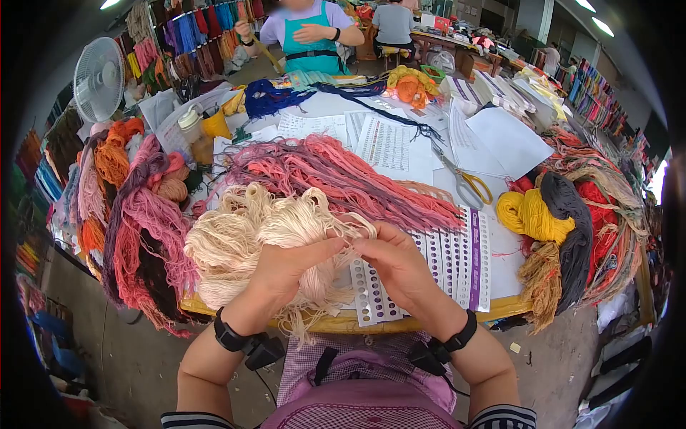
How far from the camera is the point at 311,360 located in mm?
427

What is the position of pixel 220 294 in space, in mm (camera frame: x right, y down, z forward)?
(-205, 133, 308)

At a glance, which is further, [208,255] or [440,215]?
[440,215]

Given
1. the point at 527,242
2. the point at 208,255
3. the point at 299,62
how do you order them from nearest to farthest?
the point at 208,255, the point at 527,242, the point at 299,62

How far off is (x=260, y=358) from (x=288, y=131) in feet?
1.91

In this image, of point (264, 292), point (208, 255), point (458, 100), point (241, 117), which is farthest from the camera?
point (241, 117)

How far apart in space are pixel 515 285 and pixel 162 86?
3.43 m

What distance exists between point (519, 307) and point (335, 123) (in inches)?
27.24

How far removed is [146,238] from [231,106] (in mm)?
558

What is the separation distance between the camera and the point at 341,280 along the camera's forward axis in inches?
15.28

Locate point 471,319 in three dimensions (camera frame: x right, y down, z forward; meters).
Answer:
(0.180, 0.147, 0.244)

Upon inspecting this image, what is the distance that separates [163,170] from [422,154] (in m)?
0.67

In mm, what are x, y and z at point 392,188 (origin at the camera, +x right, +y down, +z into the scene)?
(107, -58, 470)

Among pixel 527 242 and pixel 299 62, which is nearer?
pixel 527 242

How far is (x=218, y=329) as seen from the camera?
8.80 inches

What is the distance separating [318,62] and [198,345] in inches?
47.72

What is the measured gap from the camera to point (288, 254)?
0.23 metres

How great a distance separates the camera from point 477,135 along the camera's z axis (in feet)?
1.99

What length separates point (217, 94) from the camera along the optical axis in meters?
0.53

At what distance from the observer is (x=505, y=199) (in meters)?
0.42

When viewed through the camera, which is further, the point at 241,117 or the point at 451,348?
the point at 241,117

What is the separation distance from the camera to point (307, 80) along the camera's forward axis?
0.79 meters

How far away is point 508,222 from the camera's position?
422mm
